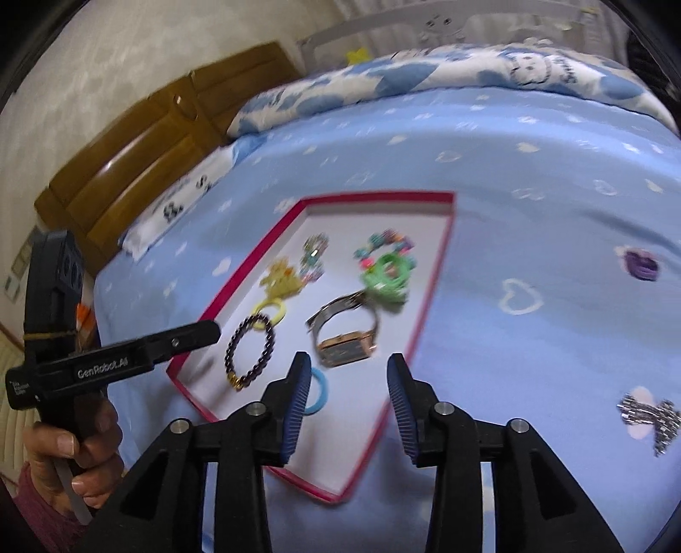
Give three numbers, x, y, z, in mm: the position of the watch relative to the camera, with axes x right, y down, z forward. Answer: [-5, 41, 181]
